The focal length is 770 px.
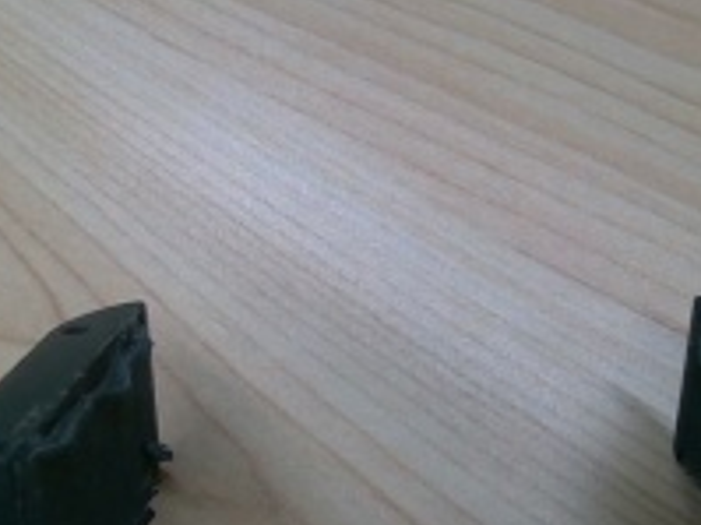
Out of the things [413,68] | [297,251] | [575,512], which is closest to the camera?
[575,512]

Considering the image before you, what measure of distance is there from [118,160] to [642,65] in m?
0.098

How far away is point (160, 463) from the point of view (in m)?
0.103

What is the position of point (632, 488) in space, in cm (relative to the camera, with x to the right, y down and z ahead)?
(3.8, 3.1, 10.3)

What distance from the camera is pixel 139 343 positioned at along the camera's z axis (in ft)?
0.282

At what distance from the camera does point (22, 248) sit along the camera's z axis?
0.123 metres

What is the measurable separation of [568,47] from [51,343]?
0.111m

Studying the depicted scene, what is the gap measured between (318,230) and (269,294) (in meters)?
0.014

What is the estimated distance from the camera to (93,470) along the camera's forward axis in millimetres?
73

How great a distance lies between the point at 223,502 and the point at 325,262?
4.0 cm

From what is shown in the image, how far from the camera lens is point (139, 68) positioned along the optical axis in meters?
0.144

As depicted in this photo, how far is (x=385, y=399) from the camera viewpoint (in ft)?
0.358

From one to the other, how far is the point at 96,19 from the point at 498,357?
0.101 m

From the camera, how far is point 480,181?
130 mm

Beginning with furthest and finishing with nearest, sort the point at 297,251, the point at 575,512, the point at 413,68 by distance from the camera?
the point at 413,68, the point at 297,251, the point at 575,512

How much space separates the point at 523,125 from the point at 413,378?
0.053 meters

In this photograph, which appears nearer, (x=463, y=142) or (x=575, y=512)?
(x=575, y=512)

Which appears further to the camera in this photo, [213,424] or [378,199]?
[378,199]

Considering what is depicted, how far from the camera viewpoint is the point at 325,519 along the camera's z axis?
0.100m

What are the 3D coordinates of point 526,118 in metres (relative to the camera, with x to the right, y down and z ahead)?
(0.031, -0.026, 0.138)

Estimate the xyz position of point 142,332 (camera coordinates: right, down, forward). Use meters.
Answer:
(-0.024, 0.008, 0.087)

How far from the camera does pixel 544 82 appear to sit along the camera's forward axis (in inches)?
5.60

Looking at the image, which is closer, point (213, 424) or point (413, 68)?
point (213, 424)
